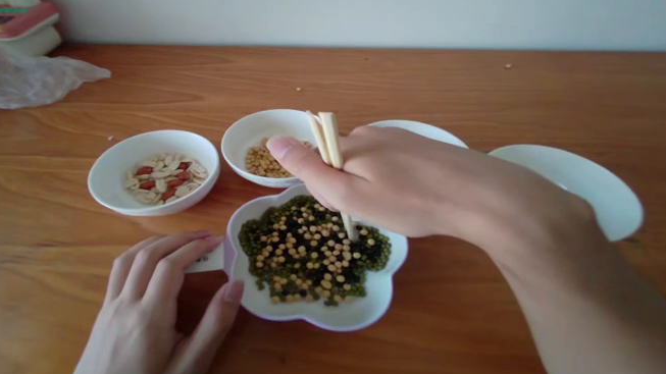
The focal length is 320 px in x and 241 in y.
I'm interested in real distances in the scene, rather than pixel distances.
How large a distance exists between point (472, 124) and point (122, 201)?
1.376ft

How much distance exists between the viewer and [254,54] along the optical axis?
0.48 m

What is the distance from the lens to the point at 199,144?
297 millimetres

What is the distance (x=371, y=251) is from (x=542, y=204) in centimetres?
17.2

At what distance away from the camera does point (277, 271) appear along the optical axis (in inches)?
11.19

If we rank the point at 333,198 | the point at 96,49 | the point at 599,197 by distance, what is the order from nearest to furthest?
the point at 333,198, the point at 599,197, the point at 96,49

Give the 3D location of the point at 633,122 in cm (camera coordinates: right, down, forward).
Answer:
(35.4, -10.9, 42.9)

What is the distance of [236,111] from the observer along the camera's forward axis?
398 millimetres

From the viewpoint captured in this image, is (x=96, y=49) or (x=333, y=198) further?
(x=96, y=49)

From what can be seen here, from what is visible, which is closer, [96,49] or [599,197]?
[599,197]

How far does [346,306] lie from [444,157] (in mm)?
185

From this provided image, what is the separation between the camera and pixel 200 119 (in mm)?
385

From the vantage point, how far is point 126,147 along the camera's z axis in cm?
28.4

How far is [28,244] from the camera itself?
280 millimetres

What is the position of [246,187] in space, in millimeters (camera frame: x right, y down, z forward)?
(-98, 0, 351)

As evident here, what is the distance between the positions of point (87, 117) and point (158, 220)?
0.24 metres

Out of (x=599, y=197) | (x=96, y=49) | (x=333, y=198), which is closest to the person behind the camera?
(x=333, y=198)

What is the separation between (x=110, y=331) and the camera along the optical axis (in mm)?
208

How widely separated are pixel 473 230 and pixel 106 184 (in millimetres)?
298

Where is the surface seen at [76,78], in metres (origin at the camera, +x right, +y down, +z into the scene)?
(-0.376, -0.206, 0.379)

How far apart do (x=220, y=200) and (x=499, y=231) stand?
25.6cm

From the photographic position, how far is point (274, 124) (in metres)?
0.31
